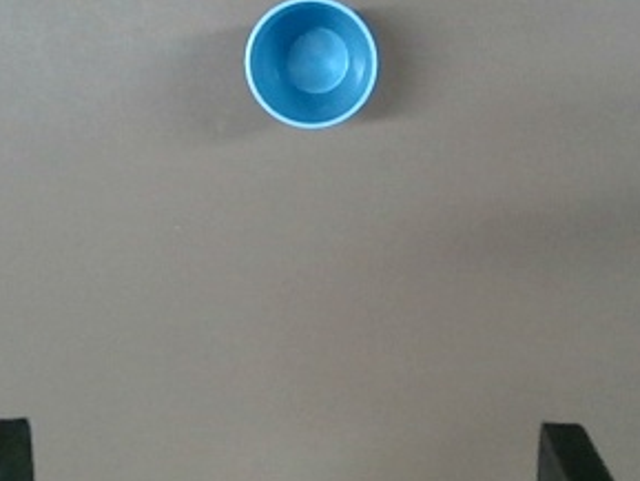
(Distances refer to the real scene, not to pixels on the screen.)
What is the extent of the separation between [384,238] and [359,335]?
0.075 m

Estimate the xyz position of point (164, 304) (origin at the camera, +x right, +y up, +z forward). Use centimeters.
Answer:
(-11.3, -4.6, 64.1)

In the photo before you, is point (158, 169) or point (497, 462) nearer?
point (158, 169)

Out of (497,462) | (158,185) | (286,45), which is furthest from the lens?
(497,462)

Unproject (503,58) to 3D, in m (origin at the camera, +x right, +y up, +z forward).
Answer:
(0.131, 0.130, 0.600)

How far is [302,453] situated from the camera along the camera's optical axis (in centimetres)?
66.5

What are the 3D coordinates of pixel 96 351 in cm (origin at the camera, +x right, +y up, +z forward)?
(-16.5, -8.0, 65.0)

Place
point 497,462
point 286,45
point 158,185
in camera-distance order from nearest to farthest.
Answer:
point 286,45 < point 158,185 < point 497,462

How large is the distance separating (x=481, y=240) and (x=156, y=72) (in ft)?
0.867

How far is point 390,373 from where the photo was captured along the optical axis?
2.137ft

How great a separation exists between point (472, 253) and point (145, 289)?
0.791 feet

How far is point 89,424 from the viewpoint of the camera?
26.06 inches

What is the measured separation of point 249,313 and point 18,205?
0.185 meters

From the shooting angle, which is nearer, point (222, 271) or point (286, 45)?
point (286, 45)

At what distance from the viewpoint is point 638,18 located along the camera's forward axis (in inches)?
23.32

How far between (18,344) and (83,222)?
0.344ft

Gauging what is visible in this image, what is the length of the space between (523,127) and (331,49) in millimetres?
149

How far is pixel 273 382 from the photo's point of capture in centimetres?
65.3

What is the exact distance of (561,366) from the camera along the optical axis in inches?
25.54

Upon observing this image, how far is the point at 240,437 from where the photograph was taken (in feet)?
2.176

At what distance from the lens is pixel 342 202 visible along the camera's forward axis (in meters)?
0.624

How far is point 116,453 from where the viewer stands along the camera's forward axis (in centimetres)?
66.7

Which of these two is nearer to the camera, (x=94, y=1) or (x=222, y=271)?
(x=94, y=1)
